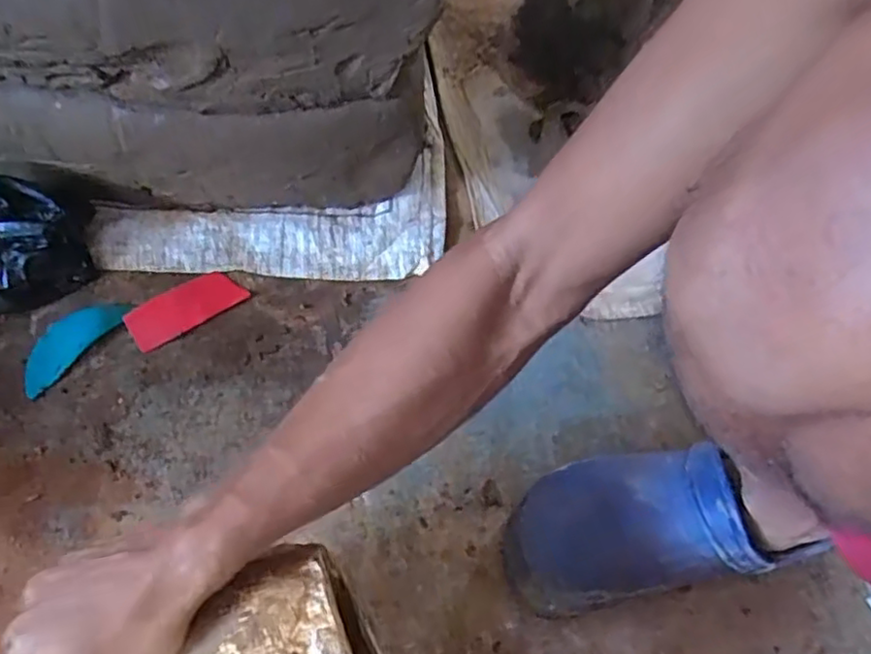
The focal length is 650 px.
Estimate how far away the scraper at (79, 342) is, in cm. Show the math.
Endpoints: (24, 394), (124, 306)
True size ≈ 12.0 cm
Apparent size = √((124 - 24)² + (394 - 306)²) = 133 px
Depth = focal length · true size / apparent size = 650 · 12.0 / 133 = 58.6 cm
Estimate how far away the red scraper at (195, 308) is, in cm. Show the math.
Endpoints: (132, 339), (236, 281)
True size ≈ 11.1 cm
Apparent size = √((236 - 132)² + (339 - 281)²) = 119 px
Depth = focal length · true size / apparent size = 650 · 11.1 / 119 = 60.6 cm
